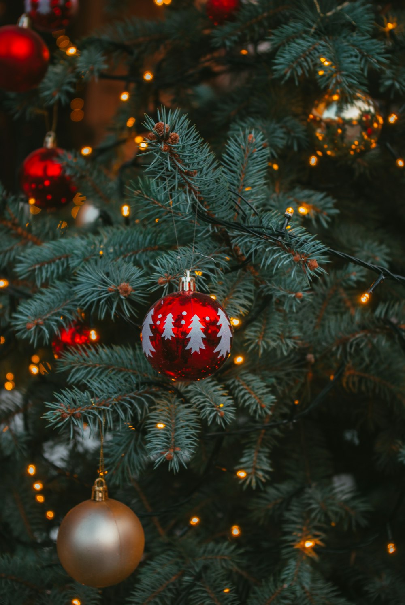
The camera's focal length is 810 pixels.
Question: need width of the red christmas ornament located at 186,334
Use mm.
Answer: ~59 mm.

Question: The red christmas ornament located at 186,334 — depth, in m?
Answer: ~0.515 m.

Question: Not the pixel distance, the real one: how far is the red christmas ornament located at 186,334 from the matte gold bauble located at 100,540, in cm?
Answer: ~16.2 cm.

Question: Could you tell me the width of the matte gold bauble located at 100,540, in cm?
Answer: ~6.0 cm.

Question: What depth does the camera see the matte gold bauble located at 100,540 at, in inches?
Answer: ~22.0 in.

